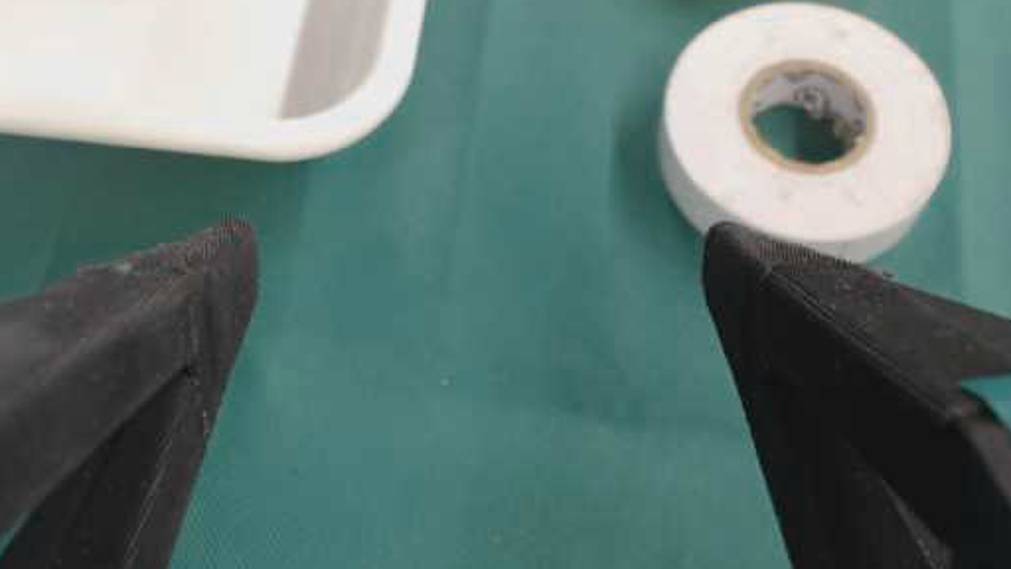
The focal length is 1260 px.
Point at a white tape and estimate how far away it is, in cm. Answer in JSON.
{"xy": [828, 62], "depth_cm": 35.3}
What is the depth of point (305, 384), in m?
0.325
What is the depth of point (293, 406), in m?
0.322
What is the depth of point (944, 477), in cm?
9.6
